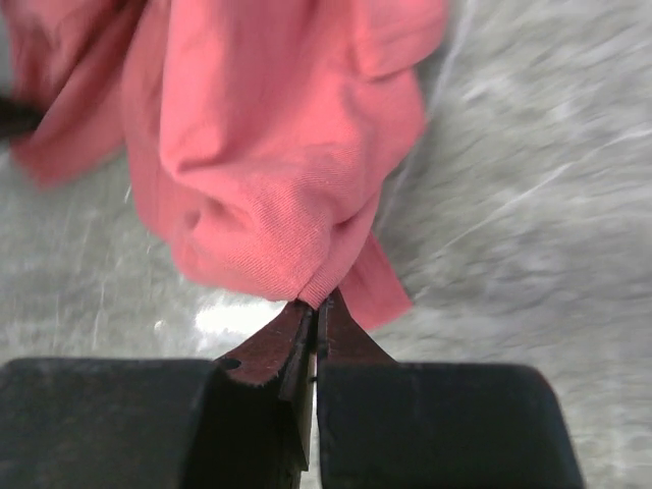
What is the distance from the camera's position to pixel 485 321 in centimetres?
23.6

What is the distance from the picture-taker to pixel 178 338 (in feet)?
0.84

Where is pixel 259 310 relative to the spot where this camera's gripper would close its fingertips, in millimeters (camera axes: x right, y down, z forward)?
(-42, 24, 101)

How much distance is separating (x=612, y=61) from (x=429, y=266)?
15.1cm

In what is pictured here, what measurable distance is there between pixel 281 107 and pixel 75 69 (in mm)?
138

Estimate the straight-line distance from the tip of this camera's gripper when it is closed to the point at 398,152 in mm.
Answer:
87

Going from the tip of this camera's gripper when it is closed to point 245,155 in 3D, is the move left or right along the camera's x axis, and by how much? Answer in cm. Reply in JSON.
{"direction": "left", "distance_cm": 3.5}

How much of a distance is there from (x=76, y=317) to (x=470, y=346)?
0.835 feet

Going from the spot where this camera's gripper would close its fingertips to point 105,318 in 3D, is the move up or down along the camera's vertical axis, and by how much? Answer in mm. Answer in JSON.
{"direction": "down", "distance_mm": 32}

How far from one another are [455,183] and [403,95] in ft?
0.21

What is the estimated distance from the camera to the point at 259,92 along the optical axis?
0.604 feet

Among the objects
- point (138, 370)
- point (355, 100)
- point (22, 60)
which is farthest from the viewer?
point (22, 60)

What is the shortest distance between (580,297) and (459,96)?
0.445 feet

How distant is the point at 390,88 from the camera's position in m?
0.20

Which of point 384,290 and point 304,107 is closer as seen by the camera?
point 304,107

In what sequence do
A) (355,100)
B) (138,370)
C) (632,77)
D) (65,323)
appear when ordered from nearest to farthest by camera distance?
(138,370), (355,100), (632,77), (65,323)

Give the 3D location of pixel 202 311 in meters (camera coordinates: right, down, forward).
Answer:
(-0.084, 0.044, 0.254)

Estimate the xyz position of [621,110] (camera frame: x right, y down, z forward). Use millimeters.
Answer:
(160, -74, 220)

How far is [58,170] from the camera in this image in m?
0.25

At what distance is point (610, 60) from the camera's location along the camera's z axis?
0.22m

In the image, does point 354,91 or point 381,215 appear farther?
point 381,215

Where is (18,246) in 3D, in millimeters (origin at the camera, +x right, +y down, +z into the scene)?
(-212, 2, 265)

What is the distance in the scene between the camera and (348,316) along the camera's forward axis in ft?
0.36

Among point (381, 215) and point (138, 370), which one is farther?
point (381, 215)

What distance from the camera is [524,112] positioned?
0.740 ft

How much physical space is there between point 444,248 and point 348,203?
101mm

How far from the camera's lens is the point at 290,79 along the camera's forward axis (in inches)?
7.71
